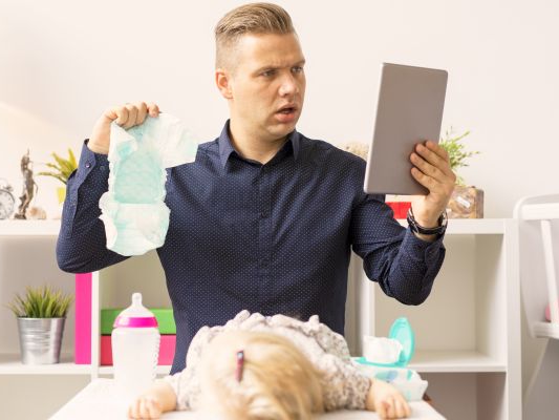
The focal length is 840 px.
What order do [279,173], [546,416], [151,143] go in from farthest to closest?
[546,416] > [279,173] > [151,143]

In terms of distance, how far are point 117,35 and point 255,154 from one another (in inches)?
43.1

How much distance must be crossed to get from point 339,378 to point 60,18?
1.94 metres

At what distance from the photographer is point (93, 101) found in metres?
2.72

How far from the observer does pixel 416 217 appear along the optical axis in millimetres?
1561

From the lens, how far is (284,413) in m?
1.01

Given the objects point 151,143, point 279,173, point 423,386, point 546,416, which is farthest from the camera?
point 546,416

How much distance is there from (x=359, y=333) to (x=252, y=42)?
3.64 feet

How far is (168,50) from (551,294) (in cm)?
141

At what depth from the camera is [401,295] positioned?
5.55ft

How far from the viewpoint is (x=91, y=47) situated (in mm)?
2733

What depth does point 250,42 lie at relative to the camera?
173 cm

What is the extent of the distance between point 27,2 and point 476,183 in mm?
1574

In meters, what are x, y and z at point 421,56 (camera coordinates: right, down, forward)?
(0.46, -0.50, 2.77)

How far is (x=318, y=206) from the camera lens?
5.99 feet

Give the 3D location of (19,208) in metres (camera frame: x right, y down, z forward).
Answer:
(-0.77, 0.00, 2.50)

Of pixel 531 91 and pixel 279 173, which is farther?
pixel 531 91

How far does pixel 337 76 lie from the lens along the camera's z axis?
9.03ft

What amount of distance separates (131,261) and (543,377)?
1329 millimetres

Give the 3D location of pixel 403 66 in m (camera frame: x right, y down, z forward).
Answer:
(0.20, -0.23, 1.37)

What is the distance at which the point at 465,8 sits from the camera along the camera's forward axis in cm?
279

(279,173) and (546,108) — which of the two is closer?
(279,173)

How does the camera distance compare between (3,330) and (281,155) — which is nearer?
(281,155)
